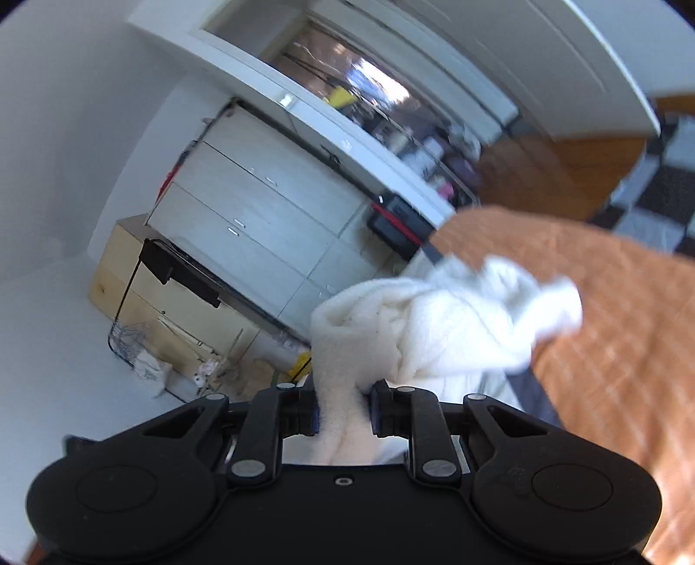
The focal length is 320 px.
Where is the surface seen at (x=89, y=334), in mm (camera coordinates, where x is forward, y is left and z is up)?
(2021, 2042, -249)

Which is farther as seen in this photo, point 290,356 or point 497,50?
point 290,356

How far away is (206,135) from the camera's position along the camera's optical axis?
1881 mm

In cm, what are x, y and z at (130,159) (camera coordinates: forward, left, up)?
(223.2, 190.4, 128.7)

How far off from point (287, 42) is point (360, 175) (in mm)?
1686

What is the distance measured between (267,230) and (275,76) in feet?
3.37

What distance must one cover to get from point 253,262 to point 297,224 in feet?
1.28

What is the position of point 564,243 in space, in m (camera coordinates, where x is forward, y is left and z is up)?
(0.394, -0.330, 0.089)

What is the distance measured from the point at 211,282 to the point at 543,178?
6.624 ft

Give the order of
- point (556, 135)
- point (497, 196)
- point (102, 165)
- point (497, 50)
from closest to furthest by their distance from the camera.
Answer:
point (497, 50) → point (556, 135) → point (497, 196) → point (102, 165)

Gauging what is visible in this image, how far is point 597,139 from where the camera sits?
3.306ft

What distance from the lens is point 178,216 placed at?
1.97m

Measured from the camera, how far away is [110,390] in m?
1.84

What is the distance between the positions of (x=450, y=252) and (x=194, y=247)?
73.53 inches

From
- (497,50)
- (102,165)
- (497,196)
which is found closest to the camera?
(497,50)

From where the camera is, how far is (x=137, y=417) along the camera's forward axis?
1.84 meters

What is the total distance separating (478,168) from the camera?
86.46 inches

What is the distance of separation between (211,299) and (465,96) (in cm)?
249.7

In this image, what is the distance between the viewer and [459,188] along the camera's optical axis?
1744 mm

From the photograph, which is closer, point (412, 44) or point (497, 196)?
point (497, 196)

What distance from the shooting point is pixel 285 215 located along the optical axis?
2072 mm

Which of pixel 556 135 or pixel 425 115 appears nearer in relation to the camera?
pixel 556 135

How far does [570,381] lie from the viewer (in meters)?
0.26
